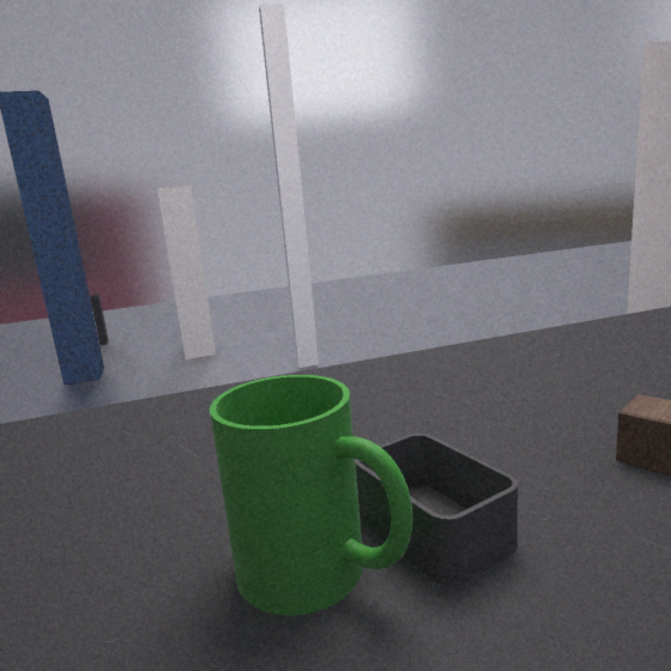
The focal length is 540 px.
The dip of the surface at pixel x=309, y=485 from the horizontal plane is 90°.
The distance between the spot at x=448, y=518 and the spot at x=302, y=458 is 8 cm.
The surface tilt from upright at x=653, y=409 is 90°.
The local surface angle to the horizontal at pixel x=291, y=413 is 90°.
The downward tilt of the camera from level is 15°.
